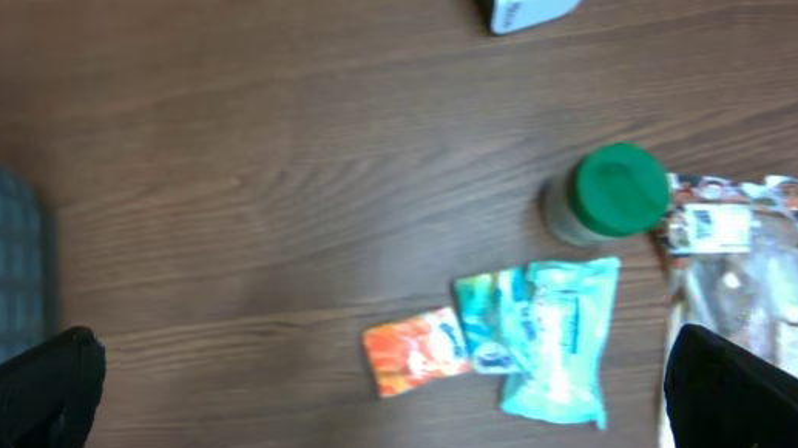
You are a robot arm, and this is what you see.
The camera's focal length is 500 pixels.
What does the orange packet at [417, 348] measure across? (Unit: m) 0.048 m
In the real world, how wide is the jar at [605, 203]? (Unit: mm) 64 mm
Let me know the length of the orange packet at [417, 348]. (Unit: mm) 72 mm
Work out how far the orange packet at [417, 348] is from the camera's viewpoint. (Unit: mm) 380 mm
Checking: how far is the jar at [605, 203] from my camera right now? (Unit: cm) 34.9 cm
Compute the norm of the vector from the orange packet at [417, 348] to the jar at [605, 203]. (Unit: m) 0.173 m
